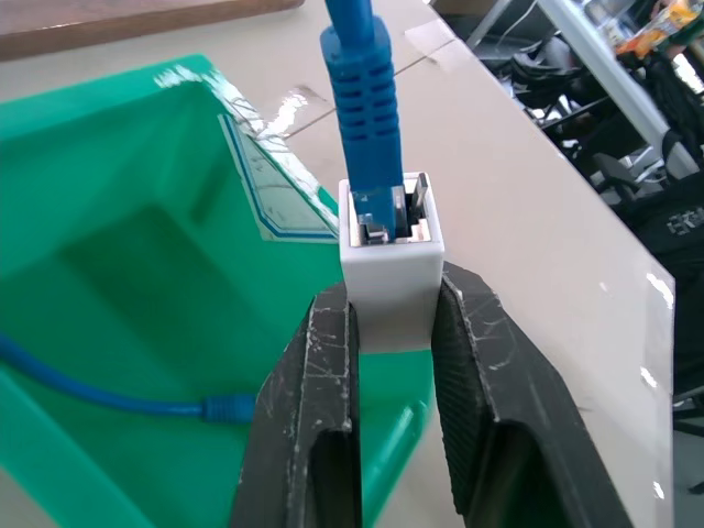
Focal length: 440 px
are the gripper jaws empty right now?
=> No, they're holding a white block-shaped connector.
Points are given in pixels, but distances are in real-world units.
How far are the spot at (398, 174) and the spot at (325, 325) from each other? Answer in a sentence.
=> The distance is about 1.1in.
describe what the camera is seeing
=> A black two-jaw gripper holds a white coupler with a blue cable plugged into its top, above a green bin with another length of blue cable in it, on a light tabletop.
